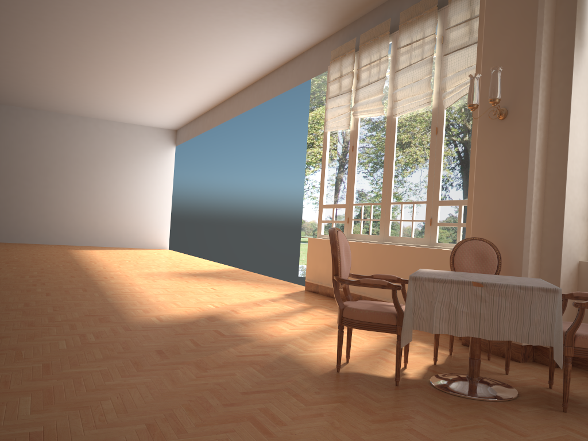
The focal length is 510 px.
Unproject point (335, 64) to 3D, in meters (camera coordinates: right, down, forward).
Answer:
(0.61, -2.42, 7.58)

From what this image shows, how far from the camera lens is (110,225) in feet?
53.1

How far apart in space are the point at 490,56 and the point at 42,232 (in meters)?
14.4

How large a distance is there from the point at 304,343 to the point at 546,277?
1.93 metres

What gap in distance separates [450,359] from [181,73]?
28.4ft

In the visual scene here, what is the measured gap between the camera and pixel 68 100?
13.7 m

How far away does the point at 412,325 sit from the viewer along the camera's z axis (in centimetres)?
286

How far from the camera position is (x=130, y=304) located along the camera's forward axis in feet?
17.6

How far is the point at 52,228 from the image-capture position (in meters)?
15.4

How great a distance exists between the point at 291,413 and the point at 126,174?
15.1 m

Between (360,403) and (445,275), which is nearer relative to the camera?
(360,403)

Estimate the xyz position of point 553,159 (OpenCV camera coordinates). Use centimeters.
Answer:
(198, -51, 388)

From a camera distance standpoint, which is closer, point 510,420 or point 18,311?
point 510,420

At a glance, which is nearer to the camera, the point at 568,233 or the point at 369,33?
the point at 568,233

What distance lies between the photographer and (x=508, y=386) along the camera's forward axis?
10.3 ft

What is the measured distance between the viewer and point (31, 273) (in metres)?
7.66

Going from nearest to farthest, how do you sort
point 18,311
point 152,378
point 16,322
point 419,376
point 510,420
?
1. point 510,420
2. point 152,378
3. point 419,376
4. point 16,322
5. point 18,311

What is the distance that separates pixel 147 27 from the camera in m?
8.18

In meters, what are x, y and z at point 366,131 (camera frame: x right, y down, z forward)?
(0.96, -1.27, 6.82)

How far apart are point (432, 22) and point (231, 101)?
7206 millimetres

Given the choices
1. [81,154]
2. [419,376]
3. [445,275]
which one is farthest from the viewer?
[81,154]

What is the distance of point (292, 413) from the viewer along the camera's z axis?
2482mm

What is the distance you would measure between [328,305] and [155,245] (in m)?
11.7
